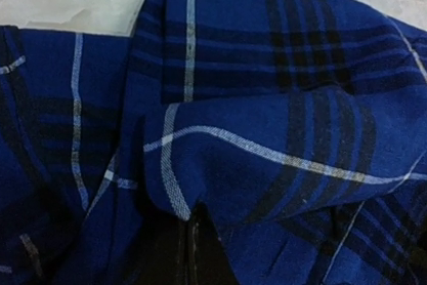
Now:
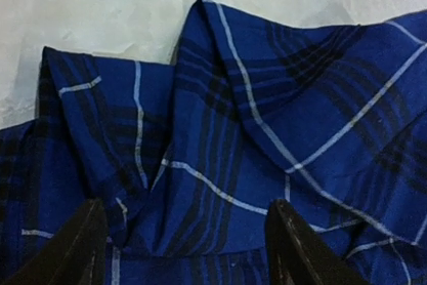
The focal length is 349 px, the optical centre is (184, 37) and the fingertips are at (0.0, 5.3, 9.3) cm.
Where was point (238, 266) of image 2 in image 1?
out of view
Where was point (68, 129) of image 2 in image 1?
out of view
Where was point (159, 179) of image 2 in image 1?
[98, 201]
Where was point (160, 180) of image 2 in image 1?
[100, 202]
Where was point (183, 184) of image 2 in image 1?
[131, 207]
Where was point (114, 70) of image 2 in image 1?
[47, 47]
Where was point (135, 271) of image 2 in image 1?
out of view
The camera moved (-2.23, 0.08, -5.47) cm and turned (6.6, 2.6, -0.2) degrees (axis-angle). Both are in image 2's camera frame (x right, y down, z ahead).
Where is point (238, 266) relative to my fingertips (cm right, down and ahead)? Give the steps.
Same point in image 1: out of view, so can't triangulate
Estimated depth ≈ 15.3 cm
Right of the camera ≈ 2.8 cm
Down from the camera ≈ 11.8 cm
Offset = (right, down, depth) − fingertips = (2.8, 11.8, 15.3) − (0.0, 5.3, 9.3) = (2.8, 6.5, 6.0) cm
Would closing now pinch that exact spot? no
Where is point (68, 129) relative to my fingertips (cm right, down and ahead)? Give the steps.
Same point in image 1: out of view, so can't triangulate
Estimated depth ≈ 14.6 cm
Right of the camera ≈ -5.2 cm
Down from the camera ≈ 4.1 cm
Offset = (right, down, depth) − fingertips = (-5.2, 4.1, 14.6) − (0.0, 5.3, 9.3) = (-5.2, -1.2, 5.3) cm
Would closing now pinch that exact spot? no
